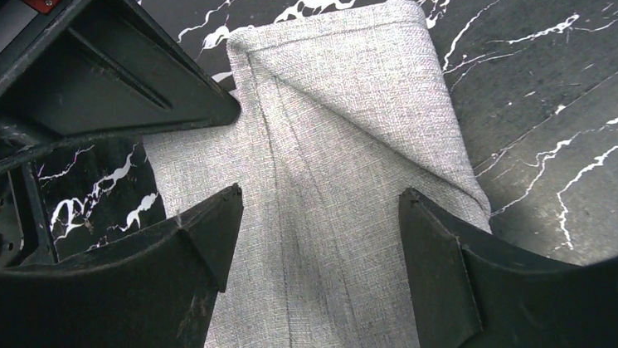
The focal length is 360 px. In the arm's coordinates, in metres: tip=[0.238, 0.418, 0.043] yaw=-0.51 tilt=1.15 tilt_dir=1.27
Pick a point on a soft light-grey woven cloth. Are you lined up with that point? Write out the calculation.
Soft light-grey woven cloth: pixel (344, 135)
Going straight down, the gripper lands at: (335, 198)
Error right in the image ≈ 0.006 m
Error up in the image ≈ 0.028 m
Image right, in the arm's axes = (cos(yaw), sin(yaw)) = (cos(-0.51), sin(-0.51)) = (0.873, -0.488)
Image up, in the arm's axes = (-sin(yaw), cos(yaw)) = (0.488, 0.873)
Move = error right * image right + error up * image up = 0.006 * (0.873, -0.488) + 0.028 * (0.488, 0.873) = (0.019, 0.022) m
New position = tip + move = (0.238, 0.418) + (0.019, 0.022) = (0.257, 0.440) m
Length of the move = sqrt(0.019^2 + 0.022^2) = 0.029 m
Lined up (within 0.02 m)? 0.029 >= 0.02, so no
